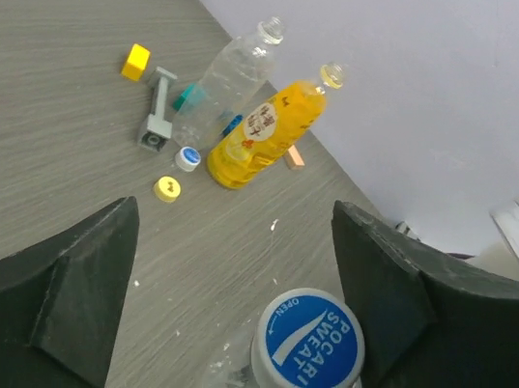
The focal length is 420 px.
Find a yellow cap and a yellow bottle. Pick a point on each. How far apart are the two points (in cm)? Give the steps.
Yellow cap: at (167, 187), depth: about 49.4 cm
Yellow bottle: at (270, 129), depth: about 50.1 cm
Gap across the image: about 14.0 cm
Depth gap = 50.1 - 49.4 = 0.7 cm
Distance = sqrt(gap across the image^2 + depth gap^2) = sqrt(14.0^2 + 0.7^2) = 14.0 cm
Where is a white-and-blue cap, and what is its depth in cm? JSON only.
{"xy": [307, 345], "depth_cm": 10.7}
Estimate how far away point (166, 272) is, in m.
0.434
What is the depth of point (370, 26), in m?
0.745
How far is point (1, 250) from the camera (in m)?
0.350
